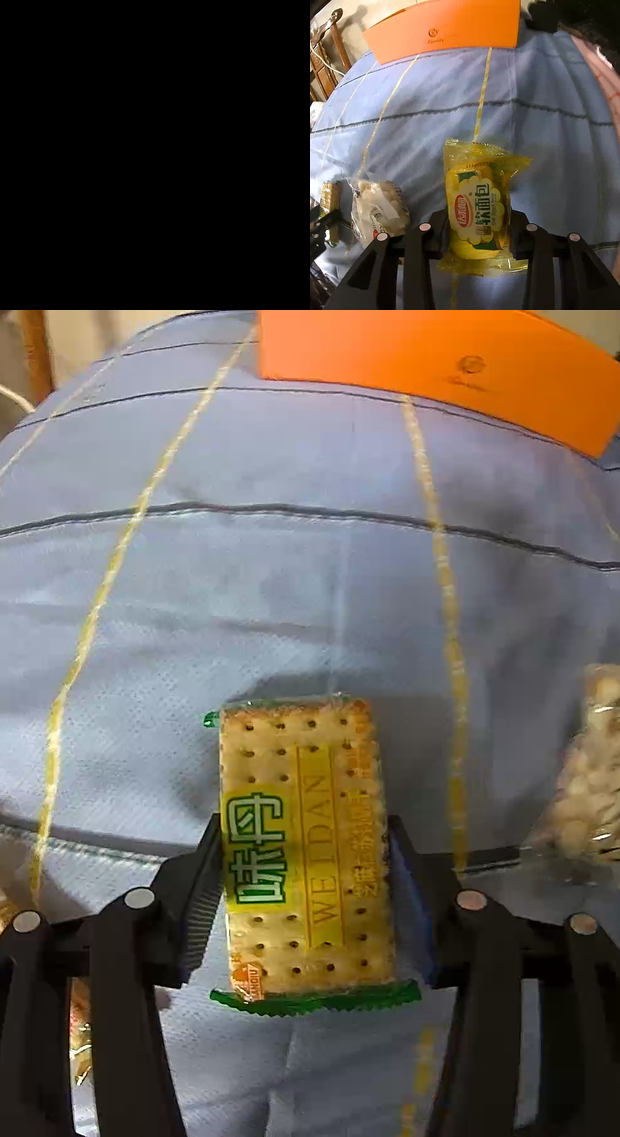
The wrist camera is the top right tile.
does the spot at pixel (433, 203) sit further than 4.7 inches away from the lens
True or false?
true
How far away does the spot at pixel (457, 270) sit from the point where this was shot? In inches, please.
3.3 inches
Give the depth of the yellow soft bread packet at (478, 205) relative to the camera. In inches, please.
3.3 inches
